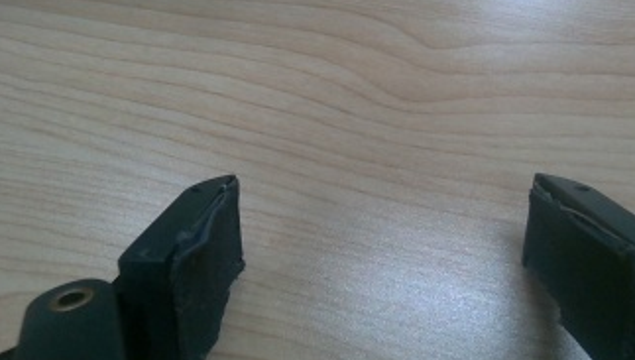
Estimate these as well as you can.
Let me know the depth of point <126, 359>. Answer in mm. 56 mm
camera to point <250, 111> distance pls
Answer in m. 0.14 m
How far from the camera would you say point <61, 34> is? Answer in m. 0.18 m
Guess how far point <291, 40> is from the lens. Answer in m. 0.16 m
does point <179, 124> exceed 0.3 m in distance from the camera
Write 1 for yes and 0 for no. 0
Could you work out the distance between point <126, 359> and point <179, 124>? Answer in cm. 10 cm
